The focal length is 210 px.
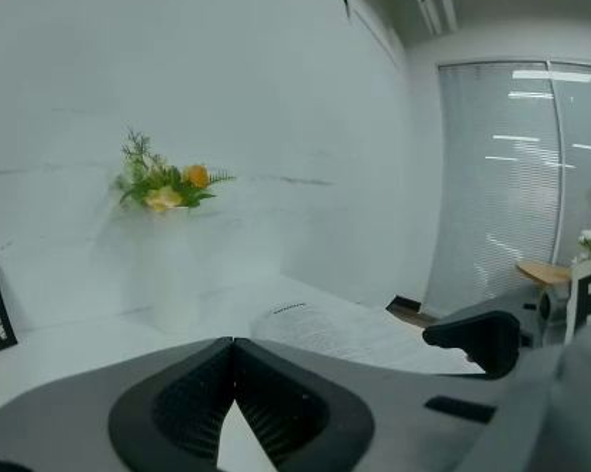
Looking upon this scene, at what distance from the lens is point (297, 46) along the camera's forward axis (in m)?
0.644

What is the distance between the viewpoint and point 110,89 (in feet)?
0.864

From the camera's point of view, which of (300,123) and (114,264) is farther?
(300,123)

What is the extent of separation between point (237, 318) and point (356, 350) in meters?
0.246

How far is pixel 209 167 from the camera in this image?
1.527 ft

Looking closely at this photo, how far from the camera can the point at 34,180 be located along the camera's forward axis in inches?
7.50

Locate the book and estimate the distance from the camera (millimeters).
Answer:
(334, 328), 358 millimeters

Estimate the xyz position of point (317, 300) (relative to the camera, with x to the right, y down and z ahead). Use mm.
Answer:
(62, 168, 572)

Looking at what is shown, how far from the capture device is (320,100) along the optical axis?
77.1 cm

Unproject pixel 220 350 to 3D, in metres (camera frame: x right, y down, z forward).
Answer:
(-0.033, 0.054, 0.090)

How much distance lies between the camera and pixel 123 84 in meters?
0.280

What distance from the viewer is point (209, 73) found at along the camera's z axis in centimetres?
42.0

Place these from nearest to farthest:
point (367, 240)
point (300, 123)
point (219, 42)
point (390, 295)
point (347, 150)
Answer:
point (219, 42) → point (300, 123) → point (347, 150) → point (367, 240) → point (390, 295)

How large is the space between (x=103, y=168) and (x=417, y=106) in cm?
263.2

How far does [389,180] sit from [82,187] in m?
1.605

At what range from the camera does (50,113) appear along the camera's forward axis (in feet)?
0.616

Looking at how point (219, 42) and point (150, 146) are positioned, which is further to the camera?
point (219, 42)

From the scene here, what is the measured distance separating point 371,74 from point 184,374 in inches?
62.33
